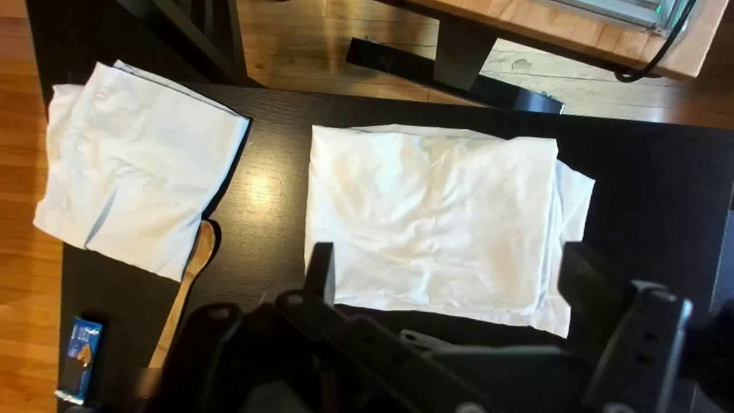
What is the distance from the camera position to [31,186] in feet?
4.76

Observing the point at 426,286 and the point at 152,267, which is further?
the point at 152,267

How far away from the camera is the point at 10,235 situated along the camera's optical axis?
1472mm

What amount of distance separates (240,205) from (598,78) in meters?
1.10

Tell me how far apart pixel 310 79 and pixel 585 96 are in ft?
2.69

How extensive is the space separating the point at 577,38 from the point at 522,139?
156 mm

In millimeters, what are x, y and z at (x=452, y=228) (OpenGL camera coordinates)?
(113, -26, -575)

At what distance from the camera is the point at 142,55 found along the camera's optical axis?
2.881ft

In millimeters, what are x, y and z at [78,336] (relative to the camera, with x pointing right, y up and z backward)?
(-444, -195, -643)

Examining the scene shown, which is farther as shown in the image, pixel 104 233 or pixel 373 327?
pixel 104 233

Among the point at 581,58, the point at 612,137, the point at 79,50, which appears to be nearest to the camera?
the point at 612,137

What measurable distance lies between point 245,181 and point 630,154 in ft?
1.74

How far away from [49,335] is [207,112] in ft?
4.52

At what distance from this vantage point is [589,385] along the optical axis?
0.08m

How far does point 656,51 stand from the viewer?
537 millimetres

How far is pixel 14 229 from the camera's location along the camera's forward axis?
1.47 m

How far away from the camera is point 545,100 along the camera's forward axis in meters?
1.12

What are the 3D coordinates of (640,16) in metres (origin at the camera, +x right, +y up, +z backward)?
(0.336, 0.238, -0.522)

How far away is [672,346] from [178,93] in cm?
65.3

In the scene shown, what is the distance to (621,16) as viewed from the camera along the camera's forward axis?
0.53 meters

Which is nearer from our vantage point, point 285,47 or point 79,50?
point 79,50

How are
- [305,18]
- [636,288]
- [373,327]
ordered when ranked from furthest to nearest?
1. [305,18]
2. [636,288]
3. [373,327]

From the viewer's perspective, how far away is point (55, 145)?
2.015 feet
